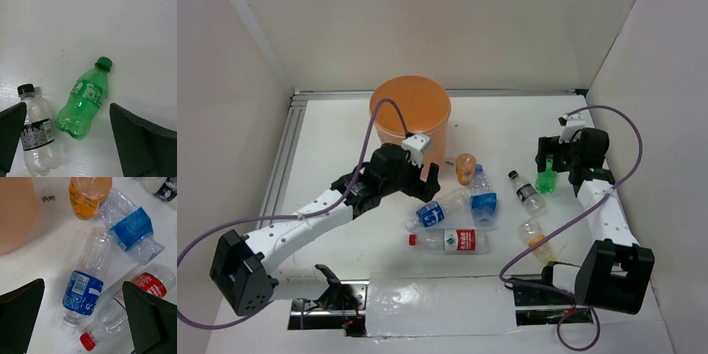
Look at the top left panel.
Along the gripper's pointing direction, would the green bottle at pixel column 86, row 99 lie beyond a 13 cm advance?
no
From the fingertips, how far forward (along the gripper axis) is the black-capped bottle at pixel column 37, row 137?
about 0.7 cm
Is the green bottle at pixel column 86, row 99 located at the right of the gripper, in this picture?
yes
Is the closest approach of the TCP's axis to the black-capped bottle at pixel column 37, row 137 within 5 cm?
no
